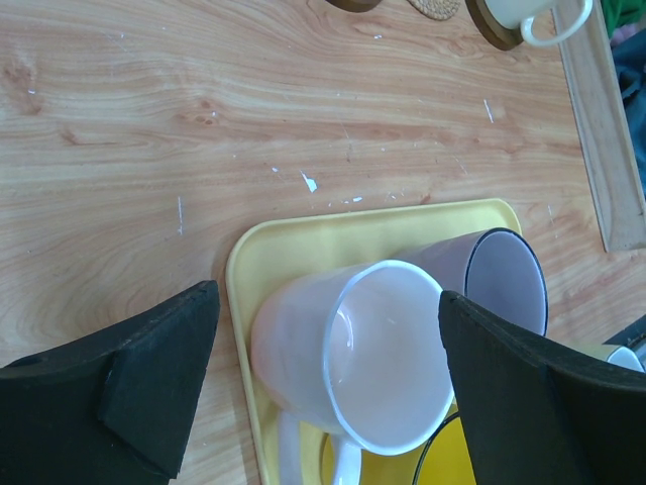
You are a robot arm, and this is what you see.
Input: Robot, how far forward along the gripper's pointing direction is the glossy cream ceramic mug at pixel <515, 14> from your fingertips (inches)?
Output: Approximately 15.5 inches.
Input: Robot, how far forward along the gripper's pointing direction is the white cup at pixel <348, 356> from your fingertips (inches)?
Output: Approximately 1.1 inches.
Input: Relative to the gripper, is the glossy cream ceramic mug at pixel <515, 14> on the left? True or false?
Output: False.
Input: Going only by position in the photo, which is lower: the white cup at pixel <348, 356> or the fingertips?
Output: The white cup at pixel <348, 356>.
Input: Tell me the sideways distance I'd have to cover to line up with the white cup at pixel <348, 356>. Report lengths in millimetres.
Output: 13 millimetres to the right.
